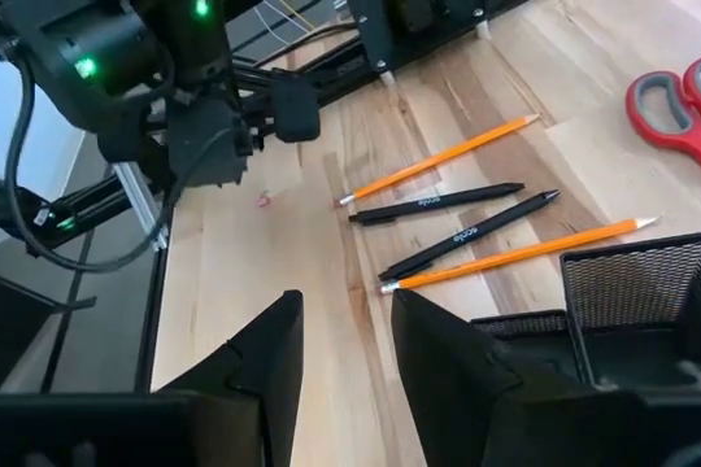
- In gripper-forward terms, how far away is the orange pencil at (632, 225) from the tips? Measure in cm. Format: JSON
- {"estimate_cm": 16}
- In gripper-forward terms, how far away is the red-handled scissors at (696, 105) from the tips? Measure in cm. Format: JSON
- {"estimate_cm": 20}
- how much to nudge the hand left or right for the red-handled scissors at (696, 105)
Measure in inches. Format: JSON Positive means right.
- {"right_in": 10}
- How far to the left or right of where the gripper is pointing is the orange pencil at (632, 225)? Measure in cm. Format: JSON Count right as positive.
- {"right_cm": 19}
